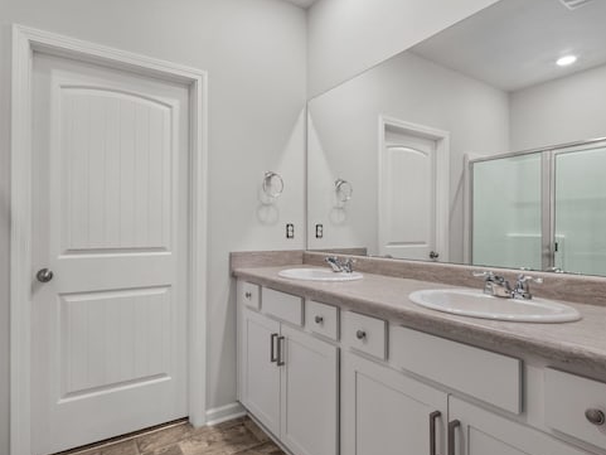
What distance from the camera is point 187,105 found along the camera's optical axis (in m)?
2.10

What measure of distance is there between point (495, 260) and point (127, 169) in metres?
1.78

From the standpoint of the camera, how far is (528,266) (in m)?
1.44

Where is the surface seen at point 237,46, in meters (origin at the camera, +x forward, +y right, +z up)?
(2.22, -0.40, 1.10)

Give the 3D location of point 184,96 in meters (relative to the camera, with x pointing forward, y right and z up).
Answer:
(2.09, -0.68, 0.75)

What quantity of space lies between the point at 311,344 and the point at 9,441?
54.4 inches

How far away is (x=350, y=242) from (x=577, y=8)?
55.1 inches

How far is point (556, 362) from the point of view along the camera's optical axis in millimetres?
844

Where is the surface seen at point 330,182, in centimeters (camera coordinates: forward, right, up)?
(233, 17, 28)

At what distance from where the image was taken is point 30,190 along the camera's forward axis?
1.65 metres

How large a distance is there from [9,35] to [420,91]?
1.88 m

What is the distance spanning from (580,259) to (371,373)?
80 cm

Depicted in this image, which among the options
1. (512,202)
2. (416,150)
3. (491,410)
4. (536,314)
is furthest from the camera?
(416,150)

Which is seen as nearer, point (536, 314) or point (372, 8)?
point (536, 314)

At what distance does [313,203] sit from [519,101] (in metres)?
1.29

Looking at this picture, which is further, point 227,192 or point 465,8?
point 227,192

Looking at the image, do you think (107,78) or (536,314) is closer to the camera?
(536,314)

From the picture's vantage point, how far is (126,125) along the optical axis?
1895 mm

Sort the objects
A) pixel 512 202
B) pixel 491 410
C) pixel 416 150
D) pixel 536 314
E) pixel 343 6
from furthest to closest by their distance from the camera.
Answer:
pixel 343 6
pixel 416 150
pixel 512 202
pixel 536 314
pixel 491 410

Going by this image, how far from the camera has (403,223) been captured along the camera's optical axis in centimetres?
194

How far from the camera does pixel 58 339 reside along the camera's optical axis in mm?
1762

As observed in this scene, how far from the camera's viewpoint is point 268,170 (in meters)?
2.34

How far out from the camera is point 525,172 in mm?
1462
